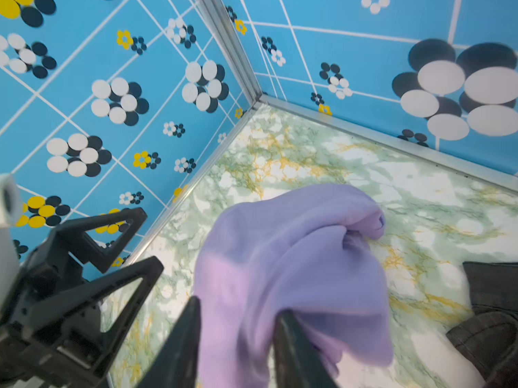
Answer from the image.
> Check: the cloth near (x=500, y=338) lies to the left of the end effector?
No.
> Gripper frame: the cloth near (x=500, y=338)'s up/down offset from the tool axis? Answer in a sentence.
Aligning the fingers with the cloth near (x=500, y=338), as seen in the wrist camera, takes a vertical move of 18.4 cm down.
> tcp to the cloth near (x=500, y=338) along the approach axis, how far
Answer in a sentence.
The axial distance from the jaws to the cloth near (x=500, y=338) is 8.9 cm.
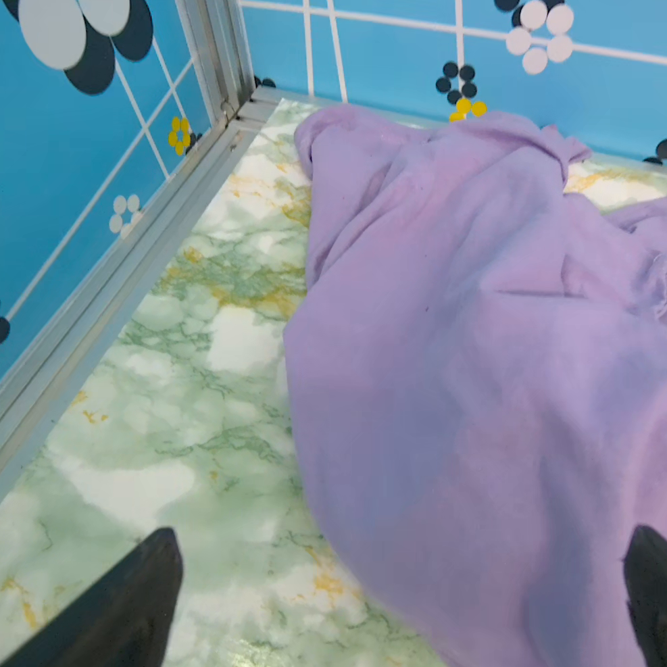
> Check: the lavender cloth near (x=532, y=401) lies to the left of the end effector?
No.
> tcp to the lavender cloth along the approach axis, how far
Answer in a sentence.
The axial distance from the jaws to the lavender cloth is 7.2 cm.
